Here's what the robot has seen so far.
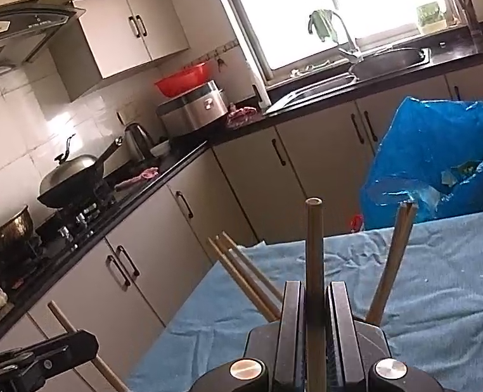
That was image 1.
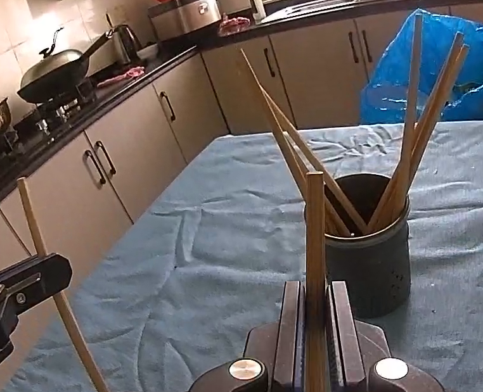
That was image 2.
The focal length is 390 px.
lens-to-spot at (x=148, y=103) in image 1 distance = 2.28 metres
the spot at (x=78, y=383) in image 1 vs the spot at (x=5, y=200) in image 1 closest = the spot at (x=78, y=383) in image 1
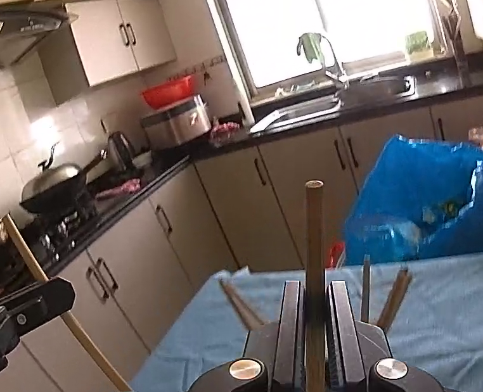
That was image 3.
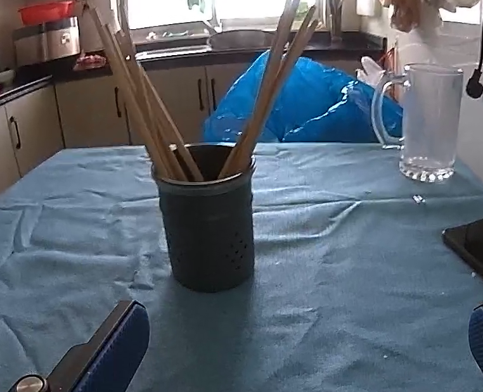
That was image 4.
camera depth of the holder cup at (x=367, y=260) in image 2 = 0.27 metres
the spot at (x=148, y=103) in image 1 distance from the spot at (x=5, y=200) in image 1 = 1.10 metres
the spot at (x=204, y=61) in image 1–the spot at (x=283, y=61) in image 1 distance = 0.48 metres
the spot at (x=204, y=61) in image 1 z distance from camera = 2.24 metres
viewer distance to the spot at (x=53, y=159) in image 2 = 1.09 metres
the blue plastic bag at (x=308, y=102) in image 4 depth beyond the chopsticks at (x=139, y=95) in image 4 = 0.58 metres
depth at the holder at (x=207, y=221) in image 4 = 0.29 metres
